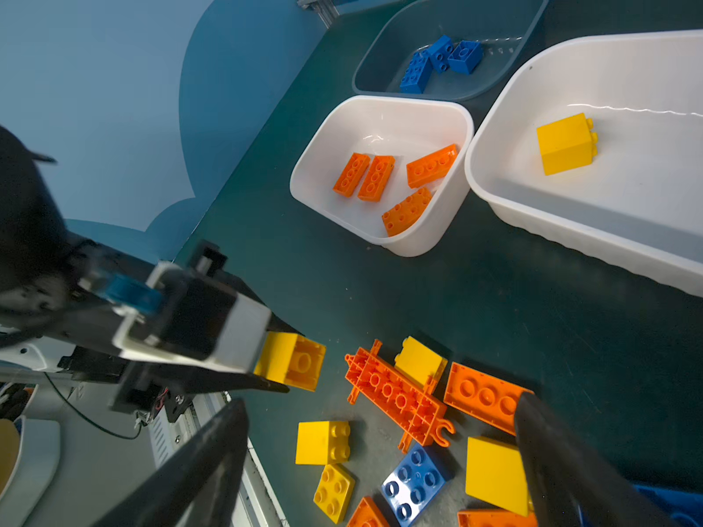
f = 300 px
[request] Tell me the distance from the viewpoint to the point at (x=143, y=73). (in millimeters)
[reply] Depth: 591 mm.
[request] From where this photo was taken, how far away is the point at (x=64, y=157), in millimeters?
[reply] Close to 589 mm.
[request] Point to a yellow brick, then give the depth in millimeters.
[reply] (x=293, y=360), 200 mm
